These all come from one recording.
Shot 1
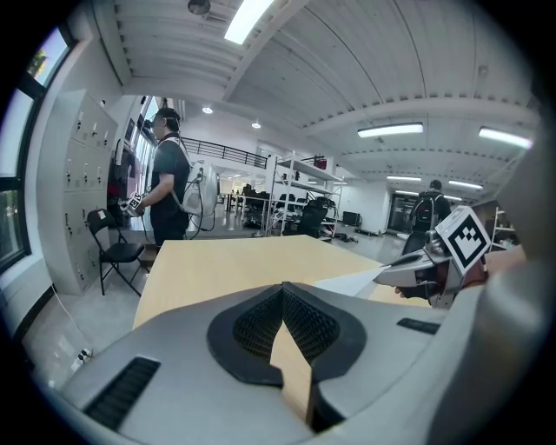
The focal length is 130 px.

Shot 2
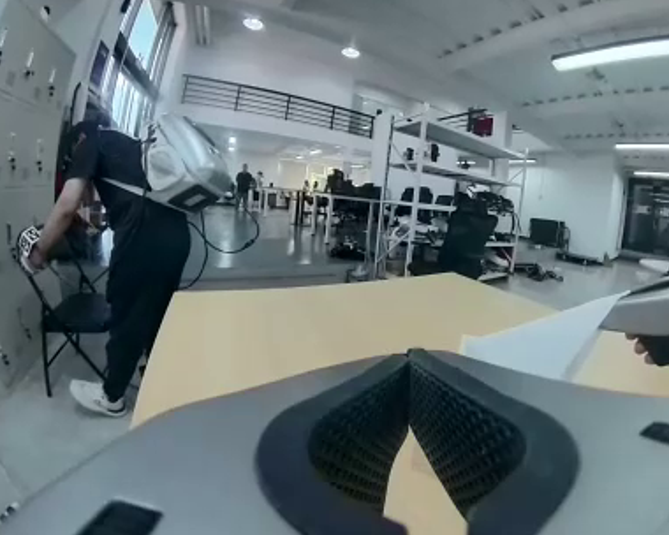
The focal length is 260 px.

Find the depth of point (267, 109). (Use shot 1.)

Approx. 7.0 feet.

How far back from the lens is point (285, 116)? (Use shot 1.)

Approx. 7.5 feet.

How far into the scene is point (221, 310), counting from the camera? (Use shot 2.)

Approx. 2.0 feet.

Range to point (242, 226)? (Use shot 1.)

Approx. 9.5 feet.

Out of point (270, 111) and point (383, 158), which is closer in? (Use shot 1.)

Point (270, 111).

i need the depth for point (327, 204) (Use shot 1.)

Approx. 10.4 feet.

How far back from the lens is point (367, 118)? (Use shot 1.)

Approx. 5.3 feet.

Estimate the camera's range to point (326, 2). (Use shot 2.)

Approx. 5.7 feet.

